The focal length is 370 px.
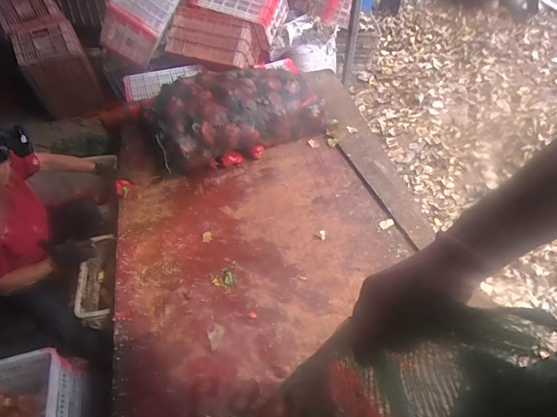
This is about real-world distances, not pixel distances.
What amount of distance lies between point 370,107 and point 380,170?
436 mm

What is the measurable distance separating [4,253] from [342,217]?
36.22 inches

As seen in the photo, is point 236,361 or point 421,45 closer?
point 236,361

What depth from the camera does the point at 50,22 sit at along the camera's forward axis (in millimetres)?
850

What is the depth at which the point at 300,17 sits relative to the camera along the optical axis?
1.161 m

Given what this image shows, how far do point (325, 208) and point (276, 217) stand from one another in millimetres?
171

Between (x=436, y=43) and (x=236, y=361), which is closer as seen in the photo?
(x=236, y=361)

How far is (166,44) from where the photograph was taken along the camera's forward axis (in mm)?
1075

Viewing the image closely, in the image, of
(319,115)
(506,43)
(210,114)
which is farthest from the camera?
(506,43)

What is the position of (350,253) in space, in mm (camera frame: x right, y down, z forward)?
(230, 143, 1165)

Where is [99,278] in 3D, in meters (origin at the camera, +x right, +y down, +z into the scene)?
(-0.536, 0.210, 1.096)

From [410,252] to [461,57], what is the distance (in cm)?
83.5

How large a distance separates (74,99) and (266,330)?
89.5cm

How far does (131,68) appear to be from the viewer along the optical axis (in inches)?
45.01

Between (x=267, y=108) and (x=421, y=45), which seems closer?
(x=267, y=108)

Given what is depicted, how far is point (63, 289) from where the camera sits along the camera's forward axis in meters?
1.029

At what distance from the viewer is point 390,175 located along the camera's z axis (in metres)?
1.230

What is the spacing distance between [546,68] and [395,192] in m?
0.769

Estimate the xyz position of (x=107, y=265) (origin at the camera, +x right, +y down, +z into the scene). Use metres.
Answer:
(-0.518, 0.172, 1.113)

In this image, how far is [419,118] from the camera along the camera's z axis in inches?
58.29

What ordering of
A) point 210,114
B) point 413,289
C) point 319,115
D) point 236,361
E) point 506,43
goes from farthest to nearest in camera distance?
point 506,43
point 319,115
point 210,114
point 236,361
point 413,289

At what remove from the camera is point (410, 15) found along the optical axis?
1.376 meters

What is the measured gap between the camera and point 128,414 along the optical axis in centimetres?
84.4
